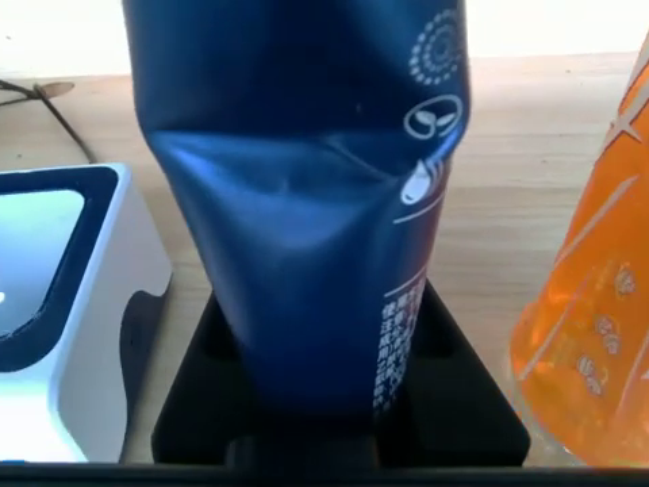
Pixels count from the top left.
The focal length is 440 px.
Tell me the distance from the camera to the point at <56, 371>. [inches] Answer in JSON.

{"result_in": 4.7}

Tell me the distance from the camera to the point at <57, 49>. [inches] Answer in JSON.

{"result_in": 17.5}

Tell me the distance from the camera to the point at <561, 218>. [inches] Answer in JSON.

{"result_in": 11.2}

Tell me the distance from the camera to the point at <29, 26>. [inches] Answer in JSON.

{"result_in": 17.0}

